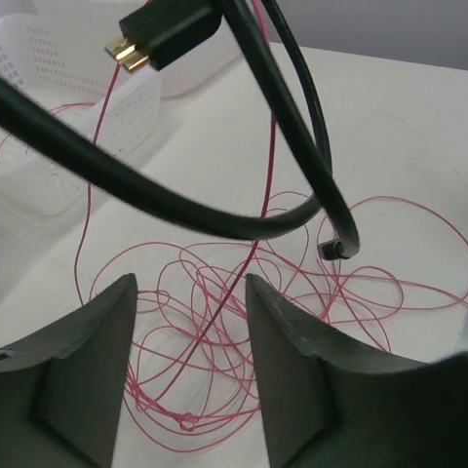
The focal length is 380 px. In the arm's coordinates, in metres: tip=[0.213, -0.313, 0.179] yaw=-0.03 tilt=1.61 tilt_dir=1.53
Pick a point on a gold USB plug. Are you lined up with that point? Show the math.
Gold USB plug: pixel (120, 49)
Going straight down, the gripper lands at: (178, 287)
Error right in the picture ≈ 0.002 m
Error up in the picture ≈ 0.000 m
Picture right, in the arm's axes = (cos(yaw), sin(yaw)) = (cos(-0.03), sin(-0.03)) = (1.000, -0.030)
Picture up, in the arm's axes = (-sin(yaw), cos(yaw)) = (0.030, 1.000)
Move = error right * picture right + error up * picture up = 0.002 * (1.000, -0.030) + 0.000 * (0.030, 1.000) = (0.002, 0.000) m
Goal = tip + move = (0.213, -0.313) + (0.002, 0.000) = (0.215, -0.313) m
Distance to move = sqrt(0.002^2 + 0.000^2) = 0.002 m
Lined up (within 0.02 m)? 0.002 < 0.02, so yes
